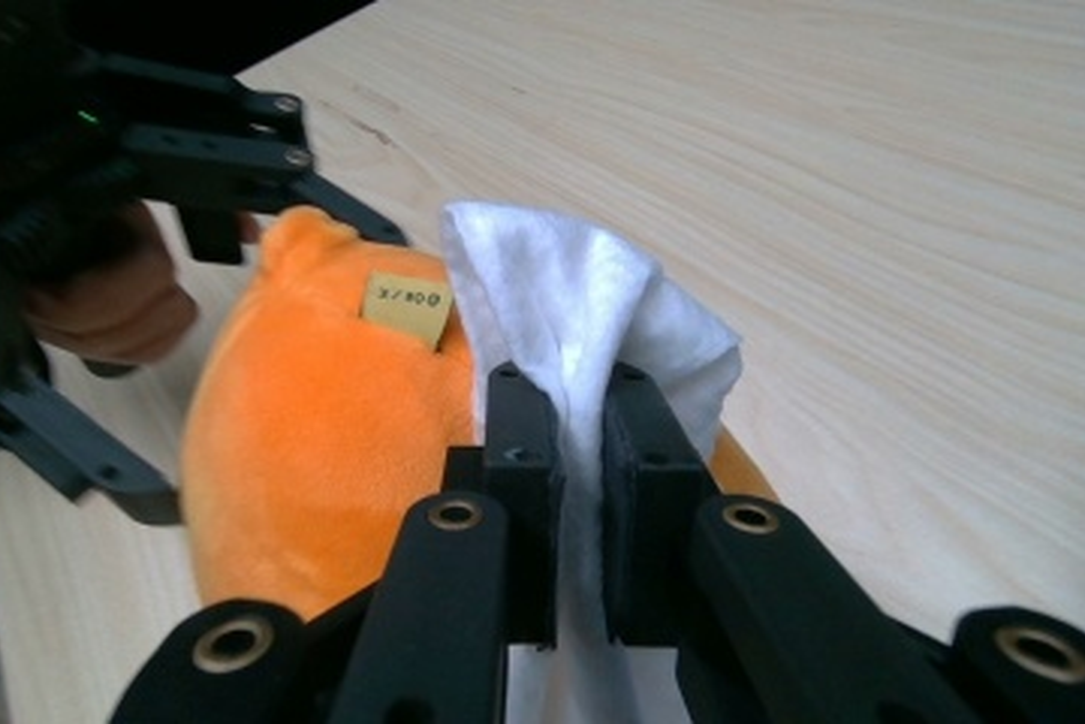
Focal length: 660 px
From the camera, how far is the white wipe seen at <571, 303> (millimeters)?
The white wipe seen at <571, 303> sits about 111 mm away.
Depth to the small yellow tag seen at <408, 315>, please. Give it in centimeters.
Roughly 13.3 cm.
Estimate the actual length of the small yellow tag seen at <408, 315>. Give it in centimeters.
I'd guess 1.7 cm.
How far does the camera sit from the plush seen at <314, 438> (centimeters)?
Roughly 11.4 cm.
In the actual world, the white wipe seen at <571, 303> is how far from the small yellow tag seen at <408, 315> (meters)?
That's roughly 0.038 m.
